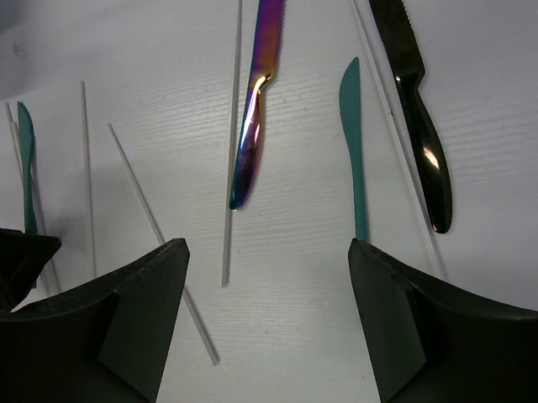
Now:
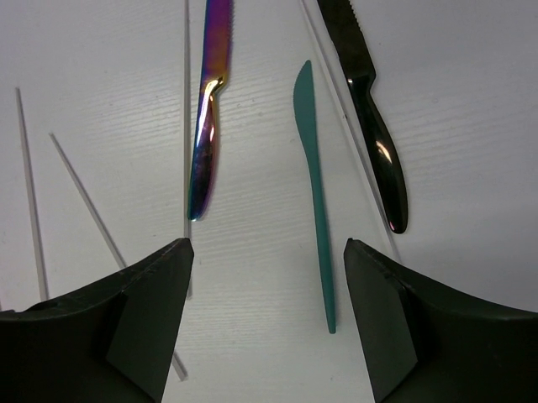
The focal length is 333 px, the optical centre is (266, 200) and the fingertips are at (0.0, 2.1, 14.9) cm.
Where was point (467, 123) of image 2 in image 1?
[521, 123]
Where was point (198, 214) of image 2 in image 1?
[240, 204]
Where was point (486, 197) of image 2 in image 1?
out of view
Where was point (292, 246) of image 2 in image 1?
[330, 240]
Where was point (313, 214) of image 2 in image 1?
[353, 210]
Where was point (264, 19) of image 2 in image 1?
[314, 17]
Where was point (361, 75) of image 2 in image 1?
[410, 73]
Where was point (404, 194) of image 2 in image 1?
[449, 194]
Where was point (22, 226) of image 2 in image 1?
[77, 208]
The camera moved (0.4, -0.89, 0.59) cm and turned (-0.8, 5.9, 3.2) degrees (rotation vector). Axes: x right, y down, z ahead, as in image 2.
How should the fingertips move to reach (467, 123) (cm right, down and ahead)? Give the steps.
In image 1: (521, 123)
Lens distortion: small
With the camera's turn undone = (521, 123) rotated by (0.8, -5.9, -3.2) degrees = (467, 111)
Parallax in y = 111 - 123 = -12 px
Pixels from centre = 111 - 200 = -89 px
Depth = (focal length * move down - pixels from centre * move ahead) / parallax = (333 * (-0.89) - (-89) * 0.59) / (-12) = (-296.37 - (-52.51)) / (-12) = -243.86 / (-12) = 20.3 cm
Right of the camera: about 12.5 cm
Down from the camera: about -4.7 cm
Offset = (right, down, depth) - fingertips = (12.5, -4.7, 20.3) - (0.0, 2.1, 14.9) = (12.5, -6.8, 5.4) cm
Would closing now pinch that exact spot? no
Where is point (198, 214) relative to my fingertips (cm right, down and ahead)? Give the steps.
In image 1: (240, 204)
Lens distortion: small
With the camera's turn undone = (240, 204) rotated by (0.8, -5.9, -3.2) degrees = (205, 202)
Parallax in y = 202 - 214 = -12 px
Pixels from centre = 202 - 200 = 2 px
Depth = (focal length * move down - pixels from centre * move ahead) / parallax = (333 * (-0.89) - 2 * 0.59) / (-12) = (-296.37 - 1.18) / (-12) = -297.55 / (-12) = 24.8 cm
Right of the camera = (x - centre x) * depth / focal length = (198 - 266) * 24.8 / 333 = -5.1 cm
Down from the camera = (y - centre y) * depth / focal length = (214 - 200) * 24.8 / 333 = 1.0 cm
Offset = (right, down, depth) - fingertips = (-5.1, 1.0, 24.8) - (0.0, 2.1, 14.9) = (-5.1, -1.1, 9.9) cm
Would closing now pinch that exact spot? no
